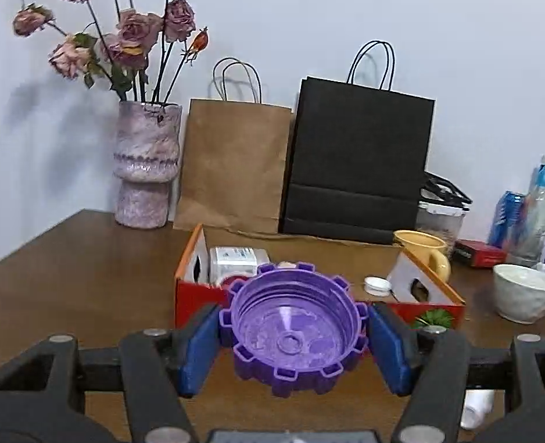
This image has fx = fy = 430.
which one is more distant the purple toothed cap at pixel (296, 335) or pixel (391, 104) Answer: pixel (391, 104)
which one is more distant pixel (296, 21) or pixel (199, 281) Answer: pixel (296, 21)
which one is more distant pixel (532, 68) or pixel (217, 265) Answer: pixel (532, 68)
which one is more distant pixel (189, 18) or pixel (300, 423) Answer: pixel (189, 18)
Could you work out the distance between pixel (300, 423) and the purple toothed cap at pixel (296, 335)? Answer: 23.6 cm
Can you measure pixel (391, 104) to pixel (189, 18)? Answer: 39.7 cm
